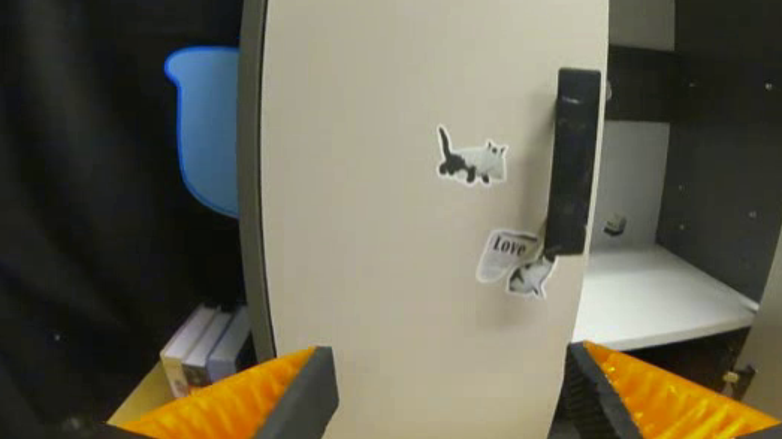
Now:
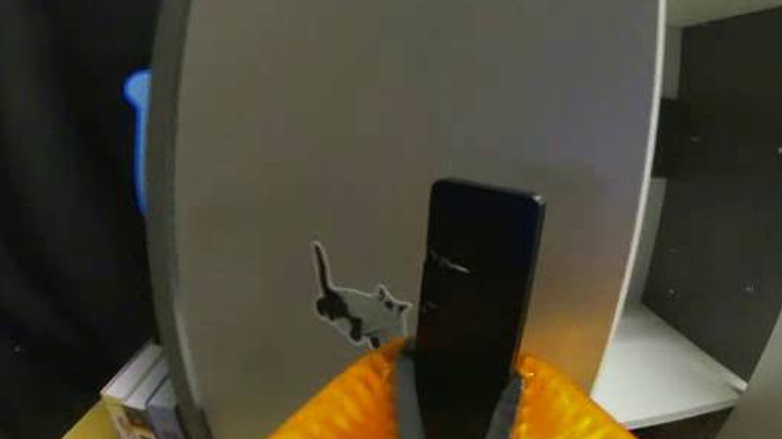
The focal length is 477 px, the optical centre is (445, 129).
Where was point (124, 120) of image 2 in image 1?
[167, 100]
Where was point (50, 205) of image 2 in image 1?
[95, 184]
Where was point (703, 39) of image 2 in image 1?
out of view
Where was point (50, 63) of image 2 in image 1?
[89, 49]
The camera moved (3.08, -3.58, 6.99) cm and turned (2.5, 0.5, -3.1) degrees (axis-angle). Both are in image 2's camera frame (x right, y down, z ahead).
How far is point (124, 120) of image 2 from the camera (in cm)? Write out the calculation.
In image 1: (167, 100)
Lens distortion: too large to triangulate
Estimated depth ≈ 57.4 cm
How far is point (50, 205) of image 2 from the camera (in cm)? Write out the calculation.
In image 1: (95, 184)
Lens distortion: too large to triangulate
Estimated depth ≈ 55.1 cm
